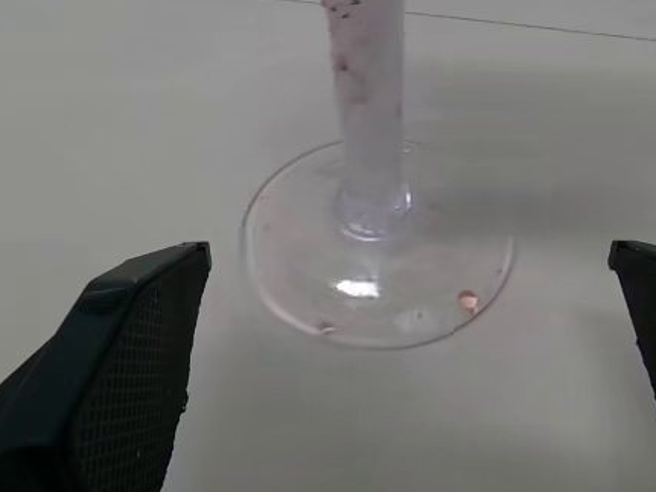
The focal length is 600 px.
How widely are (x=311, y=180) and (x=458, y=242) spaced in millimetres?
47

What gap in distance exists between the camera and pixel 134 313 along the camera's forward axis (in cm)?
7.4

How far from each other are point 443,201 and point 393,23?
75mm

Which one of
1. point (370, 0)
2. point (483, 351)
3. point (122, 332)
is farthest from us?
point (483, 351)

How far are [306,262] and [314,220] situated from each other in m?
0.01

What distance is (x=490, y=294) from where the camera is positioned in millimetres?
150

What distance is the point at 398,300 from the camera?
0.15 m

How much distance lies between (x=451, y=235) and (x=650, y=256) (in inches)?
2.97

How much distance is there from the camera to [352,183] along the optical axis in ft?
0.49

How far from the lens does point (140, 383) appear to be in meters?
0.07

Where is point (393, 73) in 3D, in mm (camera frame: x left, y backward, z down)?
(-13, -113, -33)

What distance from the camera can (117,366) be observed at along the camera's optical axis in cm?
6.9

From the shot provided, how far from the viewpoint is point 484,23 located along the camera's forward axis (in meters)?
0.22

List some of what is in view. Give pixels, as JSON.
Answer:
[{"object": "wine glass", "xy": [381, 218]}]

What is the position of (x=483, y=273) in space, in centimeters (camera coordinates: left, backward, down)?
(-4.0, -15.4, 0.7)

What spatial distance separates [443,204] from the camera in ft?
0.56

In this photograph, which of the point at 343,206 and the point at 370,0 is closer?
the point at 370,0

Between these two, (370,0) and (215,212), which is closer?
(370,0)
